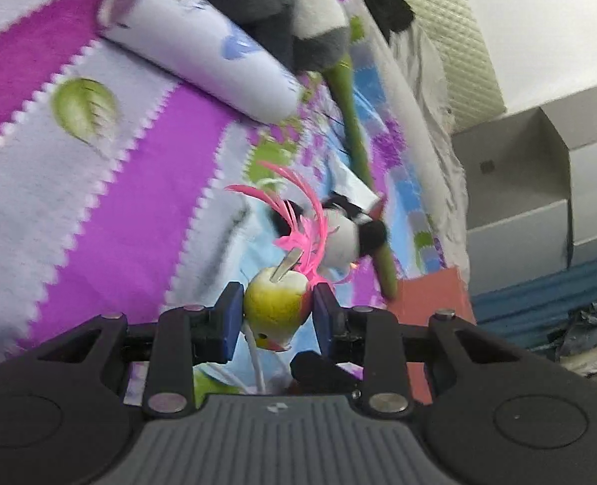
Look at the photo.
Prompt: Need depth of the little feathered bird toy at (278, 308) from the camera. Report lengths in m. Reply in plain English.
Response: Relative to the camera, the little feathered bird toy at (278, 308) sits at a depth of 0.14 metres.

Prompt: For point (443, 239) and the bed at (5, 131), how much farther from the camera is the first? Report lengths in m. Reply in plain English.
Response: With the bed at (5, 131) set to zero depth, point (443, 239) sits at 0.81 metres.

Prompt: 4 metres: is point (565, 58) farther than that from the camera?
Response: no

